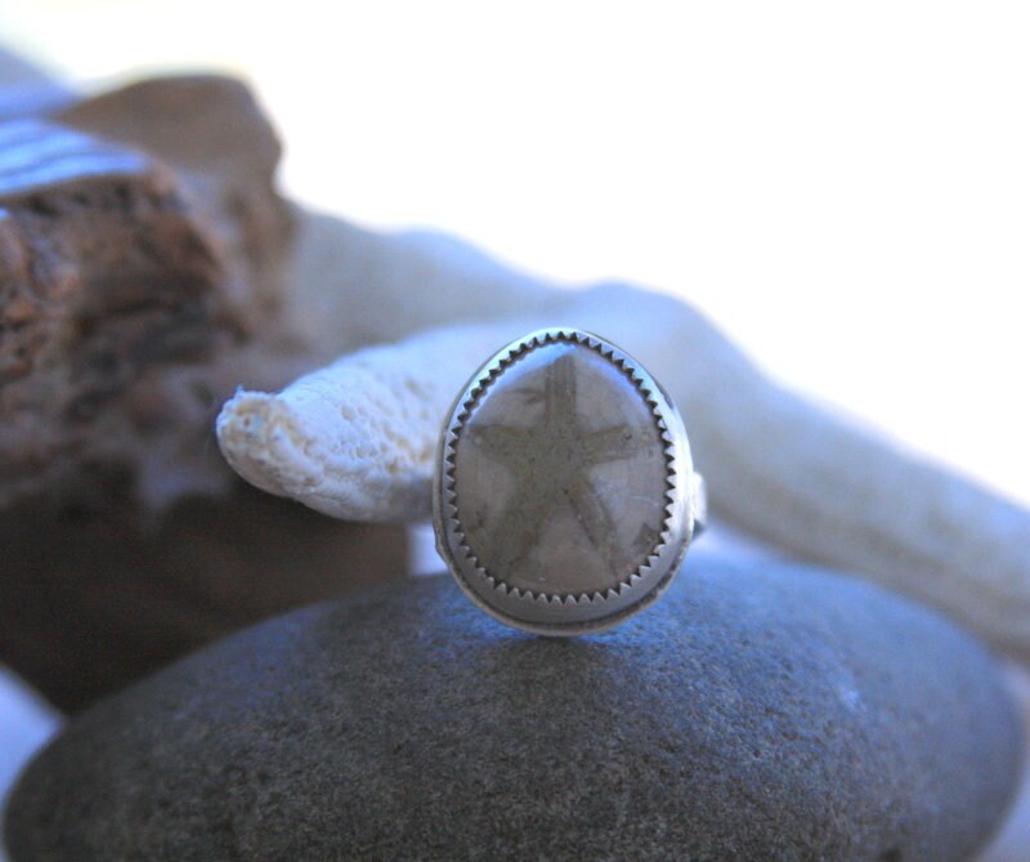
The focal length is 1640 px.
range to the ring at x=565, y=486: 117 millimetres
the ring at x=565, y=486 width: 19 millimetres
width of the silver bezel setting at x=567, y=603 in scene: 19 millimetres
